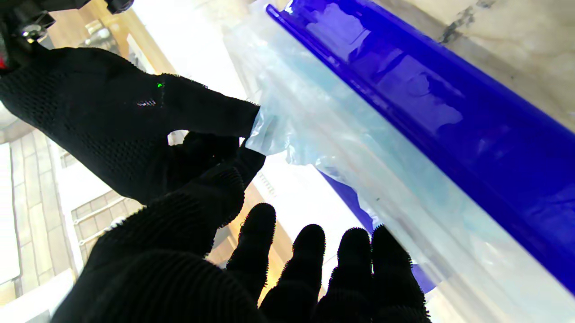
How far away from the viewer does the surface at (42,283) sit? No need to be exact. Roughly 41 centimeters.
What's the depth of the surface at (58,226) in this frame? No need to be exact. Close to 46 centimeters.
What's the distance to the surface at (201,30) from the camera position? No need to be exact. 59 centimeters.
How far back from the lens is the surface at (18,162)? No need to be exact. Looks like 54 centimeters.
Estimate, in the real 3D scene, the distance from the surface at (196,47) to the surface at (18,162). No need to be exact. The distance is about 48 centimeters.
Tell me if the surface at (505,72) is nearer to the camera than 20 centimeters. yep
